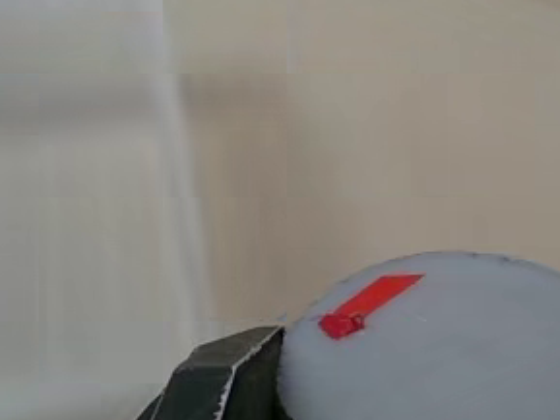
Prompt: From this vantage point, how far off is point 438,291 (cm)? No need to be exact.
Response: I'd say 10 cm.

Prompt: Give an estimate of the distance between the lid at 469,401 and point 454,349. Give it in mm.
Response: Estimated: 9 mm.

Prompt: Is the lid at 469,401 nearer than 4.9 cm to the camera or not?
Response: no

